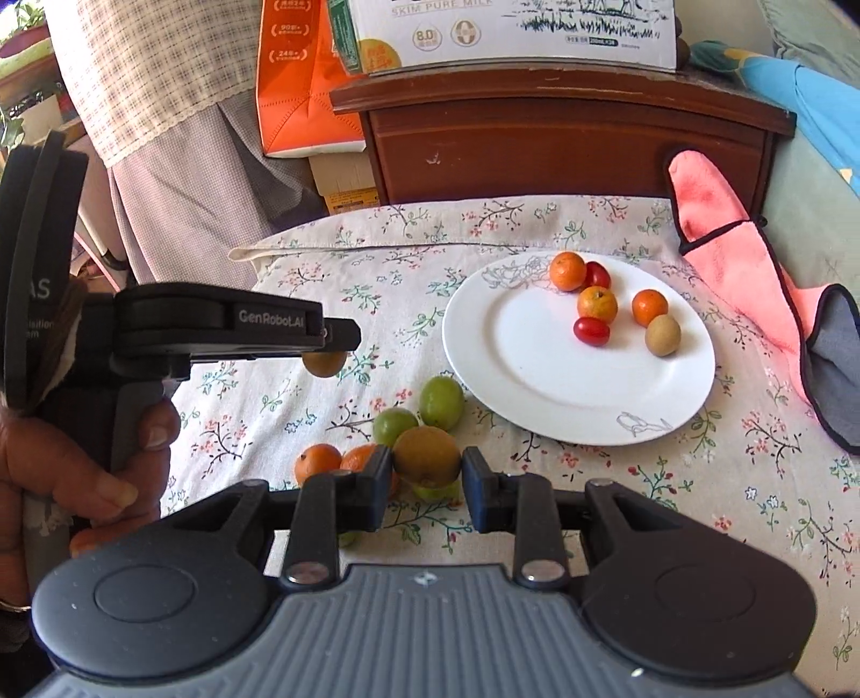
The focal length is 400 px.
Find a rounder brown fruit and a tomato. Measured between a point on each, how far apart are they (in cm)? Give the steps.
Rounder brown fruit: pixel (425, 451), depth ≈ 13.5 cm
Tomato: pixel (589, 331), depth ≈ 26.0 cm
Difference across the image ≈ 12.6 cm
Depth difference = 26.0 - 13.5 = 12.5 cm
Total distance = √(difference across the image² + depth difference²) = √(12.6² + 12.5²) = 17.7 cm
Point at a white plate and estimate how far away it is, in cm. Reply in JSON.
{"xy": [511, 345], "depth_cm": 28.0}
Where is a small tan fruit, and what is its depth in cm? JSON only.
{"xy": [664, 331], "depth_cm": 23.9}
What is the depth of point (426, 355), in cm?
29.0
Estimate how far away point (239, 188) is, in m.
0.498
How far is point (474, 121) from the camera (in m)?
0.341
